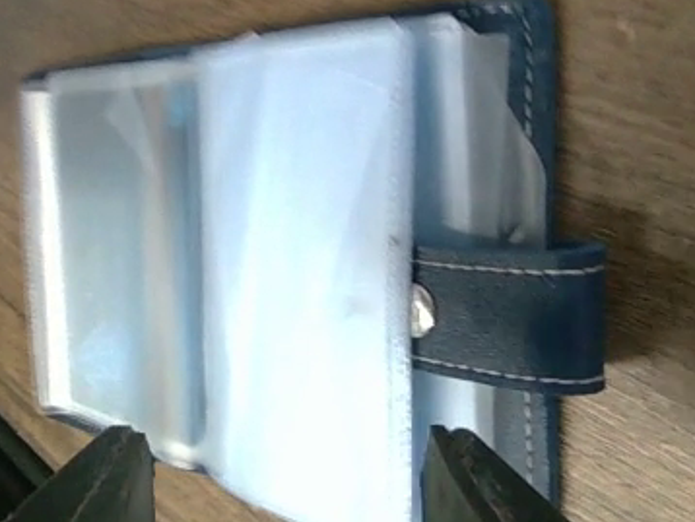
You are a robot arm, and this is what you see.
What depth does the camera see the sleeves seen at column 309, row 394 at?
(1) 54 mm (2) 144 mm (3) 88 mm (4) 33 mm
(2) 144 mm

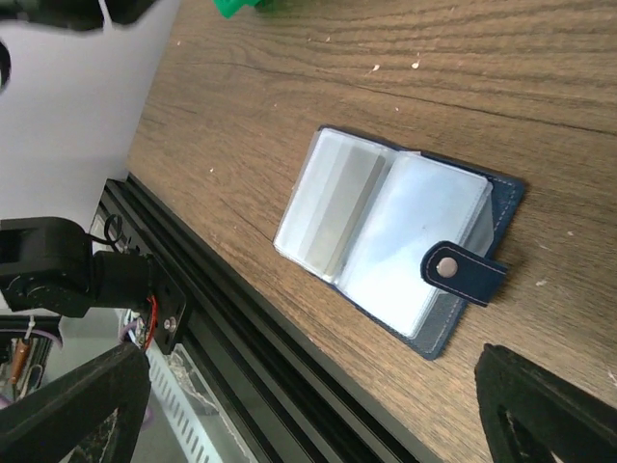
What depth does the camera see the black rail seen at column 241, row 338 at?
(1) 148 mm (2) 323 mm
(2) 323 mm

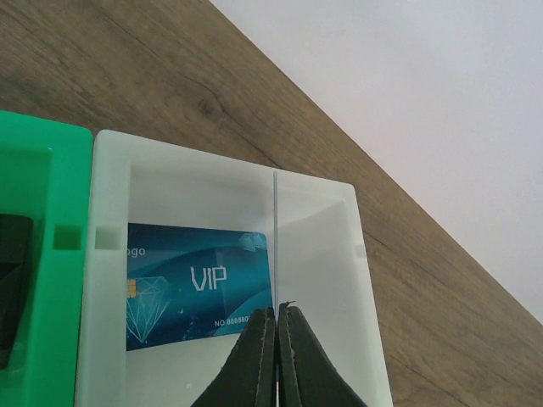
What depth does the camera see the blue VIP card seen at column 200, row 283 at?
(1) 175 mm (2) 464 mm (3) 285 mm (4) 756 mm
(1) 175 mm

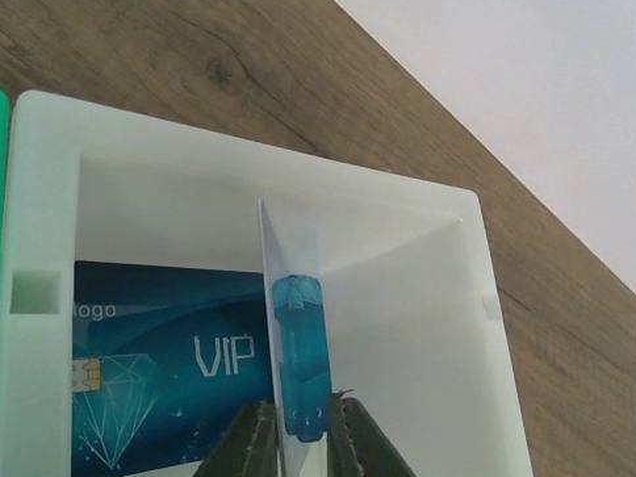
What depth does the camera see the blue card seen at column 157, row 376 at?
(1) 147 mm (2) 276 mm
(1) 147 mm

